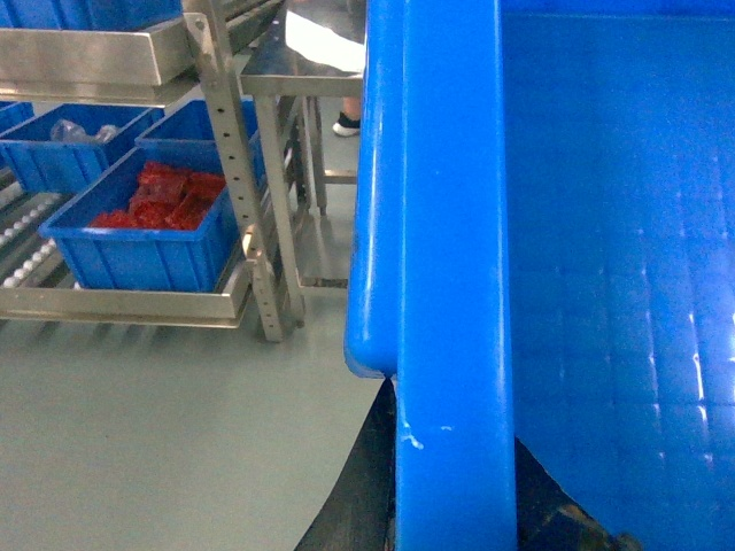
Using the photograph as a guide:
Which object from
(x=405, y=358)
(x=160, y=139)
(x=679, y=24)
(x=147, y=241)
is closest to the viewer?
(x=405, y=358)

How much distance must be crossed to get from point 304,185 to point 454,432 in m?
1.776

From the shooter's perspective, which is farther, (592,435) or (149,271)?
(149,271)

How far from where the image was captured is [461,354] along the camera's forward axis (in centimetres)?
6.2

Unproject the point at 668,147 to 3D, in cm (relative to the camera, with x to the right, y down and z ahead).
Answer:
(15.3, -7.3, 24.1)

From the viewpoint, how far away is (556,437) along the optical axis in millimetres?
211

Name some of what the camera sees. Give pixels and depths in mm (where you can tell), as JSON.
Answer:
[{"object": "blue box", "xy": [151, 224]}, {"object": "steel table", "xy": [300, 69]}, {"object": "perforated steel post", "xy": [247, 172], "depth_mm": 971}]

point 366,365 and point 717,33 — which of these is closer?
point 366,365

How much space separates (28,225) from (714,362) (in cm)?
162.3

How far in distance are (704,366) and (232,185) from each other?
3.040 ft

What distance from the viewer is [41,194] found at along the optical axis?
1481 mm

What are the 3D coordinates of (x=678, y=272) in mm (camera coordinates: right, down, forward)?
(148, -7, 227)

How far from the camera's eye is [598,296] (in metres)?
0.223

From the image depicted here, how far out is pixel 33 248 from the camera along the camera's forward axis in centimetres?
127.5

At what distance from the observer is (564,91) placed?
248 mm

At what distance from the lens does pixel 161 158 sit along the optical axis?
134.0cm

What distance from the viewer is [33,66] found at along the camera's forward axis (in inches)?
27.34

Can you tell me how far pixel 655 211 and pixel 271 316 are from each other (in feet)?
3.739
